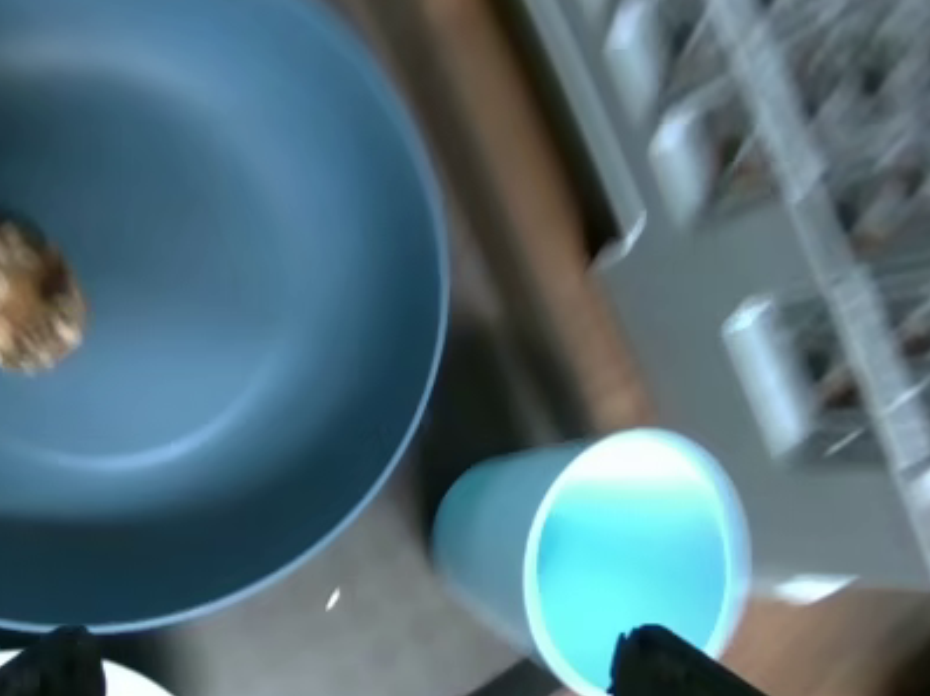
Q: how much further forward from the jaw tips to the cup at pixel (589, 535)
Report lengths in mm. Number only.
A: 148
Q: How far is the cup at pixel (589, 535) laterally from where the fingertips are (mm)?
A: 79 to the right
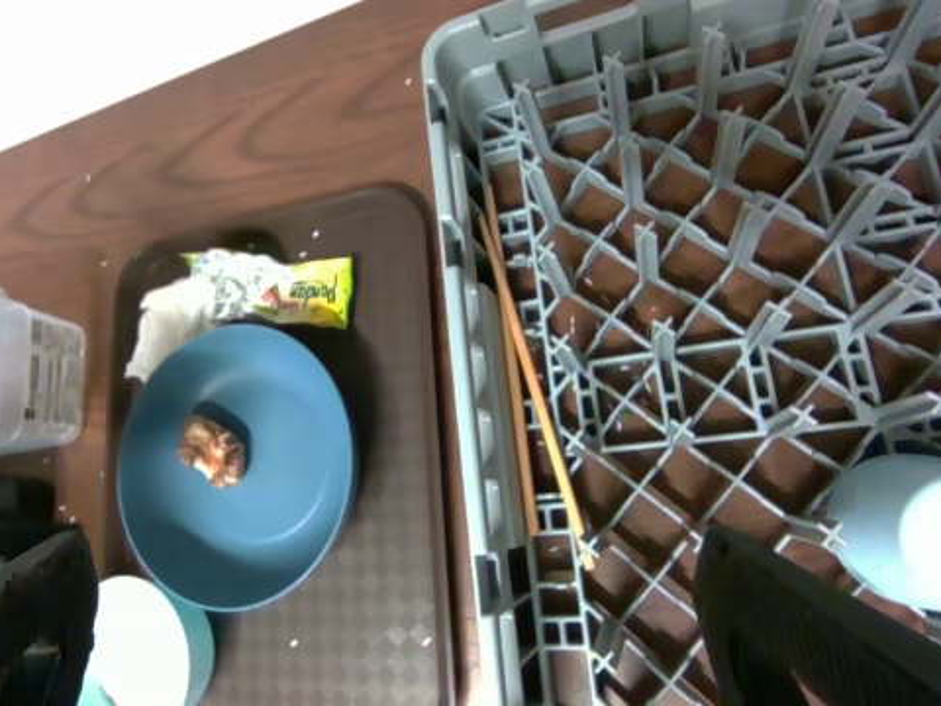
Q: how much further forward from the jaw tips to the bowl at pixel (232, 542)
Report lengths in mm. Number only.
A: 313
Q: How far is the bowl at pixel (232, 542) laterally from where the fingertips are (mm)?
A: 130 to the left
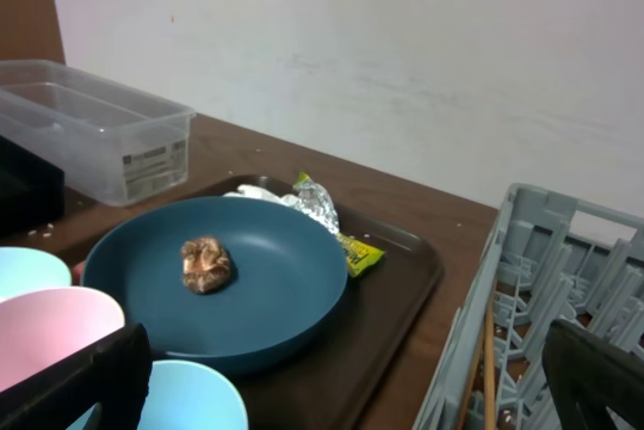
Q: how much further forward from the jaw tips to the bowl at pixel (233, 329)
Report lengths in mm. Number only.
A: 172
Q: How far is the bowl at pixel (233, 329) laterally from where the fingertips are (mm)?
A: 92 to the left
